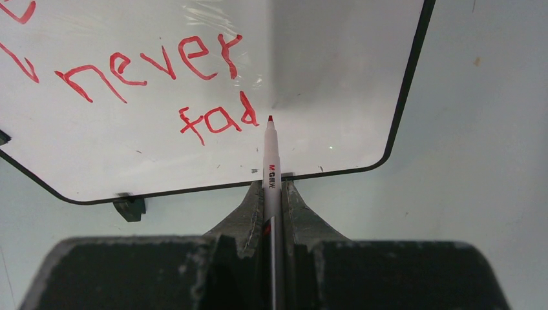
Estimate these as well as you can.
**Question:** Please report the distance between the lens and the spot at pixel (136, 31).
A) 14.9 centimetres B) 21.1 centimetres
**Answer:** A

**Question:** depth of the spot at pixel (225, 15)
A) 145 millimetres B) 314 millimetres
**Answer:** A

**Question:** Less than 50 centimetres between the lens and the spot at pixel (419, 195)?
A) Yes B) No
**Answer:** A

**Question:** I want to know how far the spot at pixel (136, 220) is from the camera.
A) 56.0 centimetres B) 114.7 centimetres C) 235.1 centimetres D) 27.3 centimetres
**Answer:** D

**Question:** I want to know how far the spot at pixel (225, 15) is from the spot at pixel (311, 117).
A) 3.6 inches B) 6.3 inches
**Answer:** A

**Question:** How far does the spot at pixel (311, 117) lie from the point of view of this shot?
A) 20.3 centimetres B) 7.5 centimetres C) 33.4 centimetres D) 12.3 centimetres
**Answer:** A

